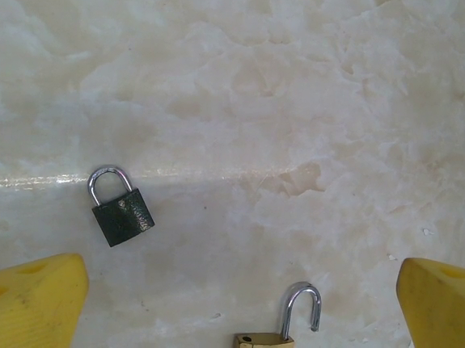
Laterally, the brass padlock seen at (305, 287) lies away from the gripper tips by 0.054 meters to the right.
The TCP must translate sideways to align with the dark grey padlock seen at (124, 218), by 0.077 meters to the left.
In my own camera frame, to point at the brass padlock seen at (305, 287) I have to go down.
